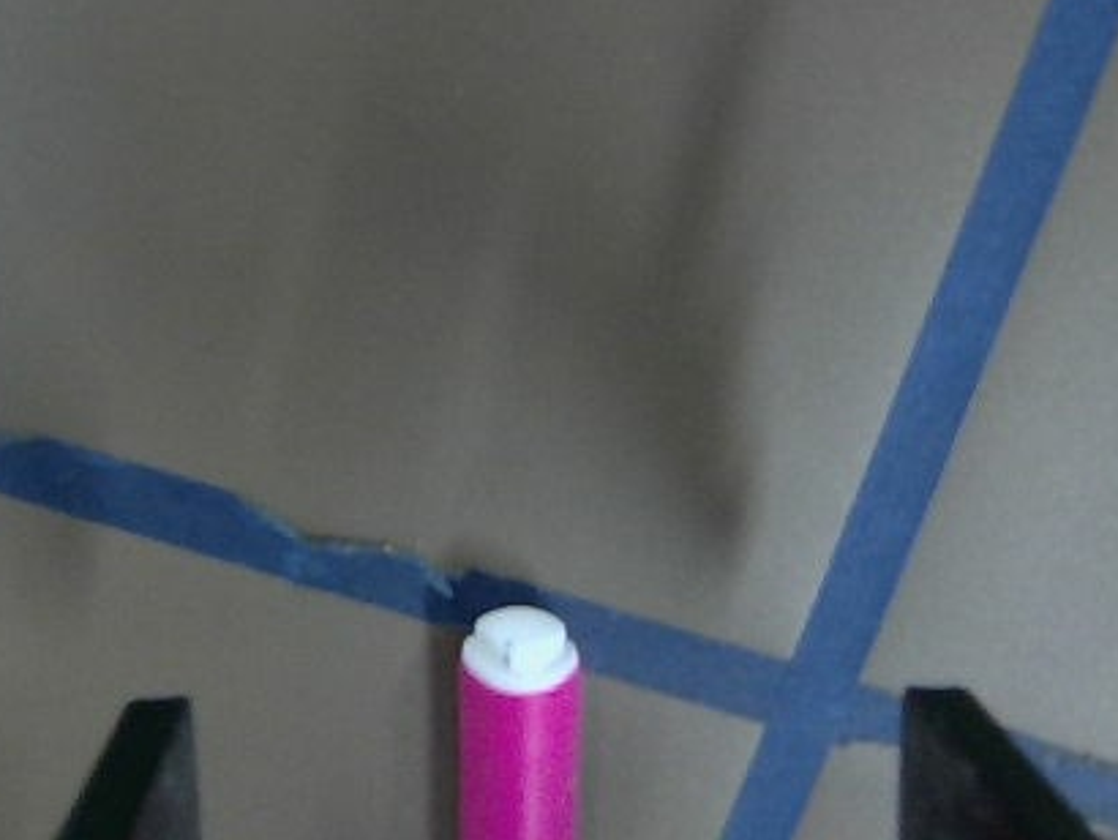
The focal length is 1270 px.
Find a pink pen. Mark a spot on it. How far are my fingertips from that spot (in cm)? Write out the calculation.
Where the fingertips would meet: pixel (540, 732), depth ≈ 16.0 cm
Pink pen: pixel (519, 781), depth ≈ 16.6 cm
Ahead = object depth - fingertip depth = 16.6 - 16.0 = 0.6 cm
Right of the fingertips ≈ -0.2 cm
Down from the fingertips ≈ 0.9 cm
Distance = √(ahead² + right² + down²) = √(0.6² + (-0.2)² + 0.9²) = 1.1 cm
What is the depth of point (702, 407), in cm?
16.9
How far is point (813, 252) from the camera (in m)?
0.165
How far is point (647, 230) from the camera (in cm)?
16.4
